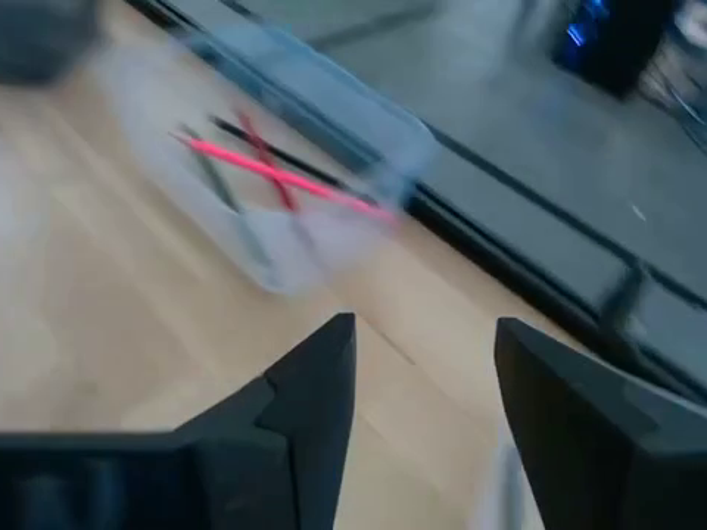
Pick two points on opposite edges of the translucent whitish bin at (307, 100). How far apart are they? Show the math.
Real span ≈ 15.9 cm
Edge pixels: (181, 209), (327, 61)
Span in pixels = √((327 − 181)² + (209 − 61)²) = 208 px
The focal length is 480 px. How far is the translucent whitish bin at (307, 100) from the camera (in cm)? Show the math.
Distance from the camera = focal length × real span ÷ span in pixels = 480 × 15.9 ÷ 208 = 36.7 cm
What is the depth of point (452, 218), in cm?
37.8
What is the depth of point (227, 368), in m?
0.28
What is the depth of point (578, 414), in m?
0.07
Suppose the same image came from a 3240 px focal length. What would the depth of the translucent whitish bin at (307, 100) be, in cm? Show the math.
Distance from the camera = focal length × real span ÷ span in pixels = 3240 × 15.9 ÷ 208 = 247.7 cm
